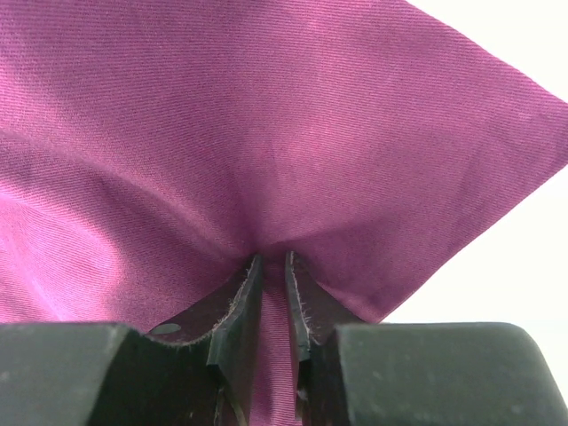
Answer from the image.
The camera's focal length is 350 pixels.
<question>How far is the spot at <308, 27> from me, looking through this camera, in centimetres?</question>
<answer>The depth is 10.2 cm.</answer>
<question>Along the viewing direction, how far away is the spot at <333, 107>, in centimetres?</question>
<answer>The spot at <333, 107> sits about 11.4 cm away.</answer>
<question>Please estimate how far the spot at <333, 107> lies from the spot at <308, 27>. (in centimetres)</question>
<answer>About 2.5 cm.</answer>
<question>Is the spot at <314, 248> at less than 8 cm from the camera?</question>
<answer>Nope.</answer>
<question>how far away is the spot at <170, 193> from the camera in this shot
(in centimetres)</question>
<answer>Its depth is about 12.0 cm.</answer>
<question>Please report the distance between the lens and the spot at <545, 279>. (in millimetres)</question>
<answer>About 110 mm.</answer>
